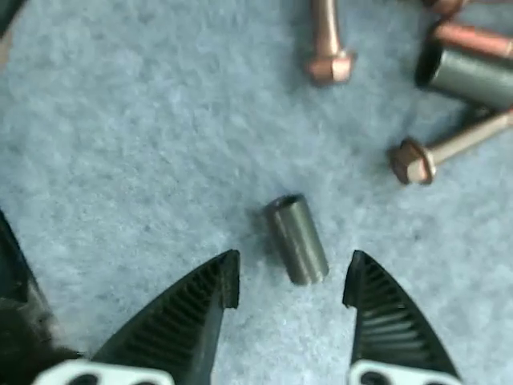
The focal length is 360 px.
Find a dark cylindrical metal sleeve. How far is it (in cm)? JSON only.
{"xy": [289, 216], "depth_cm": 14.1}
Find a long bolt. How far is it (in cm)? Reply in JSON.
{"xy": [330, 67], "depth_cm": 12.7}
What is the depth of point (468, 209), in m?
0.159
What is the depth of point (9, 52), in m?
0.133
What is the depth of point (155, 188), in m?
0.149
